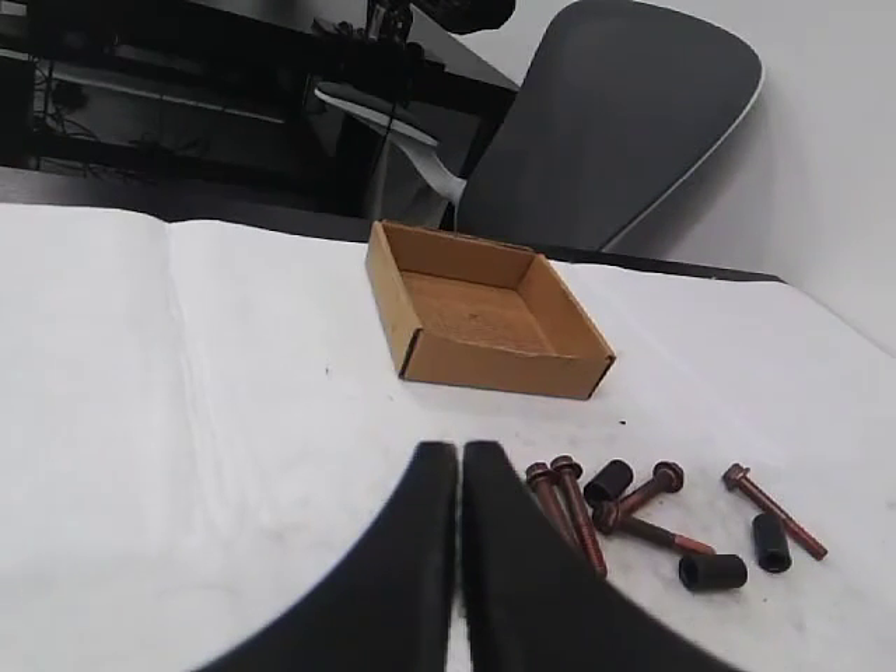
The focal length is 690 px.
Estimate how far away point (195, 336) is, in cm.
39.8
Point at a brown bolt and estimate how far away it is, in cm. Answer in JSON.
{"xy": [735, 476], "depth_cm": 45.0}
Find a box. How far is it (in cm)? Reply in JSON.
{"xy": [478, 314], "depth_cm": 54.1}
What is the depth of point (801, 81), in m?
0.936
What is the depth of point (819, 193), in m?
0.905
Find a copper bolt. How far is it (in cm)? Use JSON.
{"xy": [539, 475], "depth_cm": 38.0}
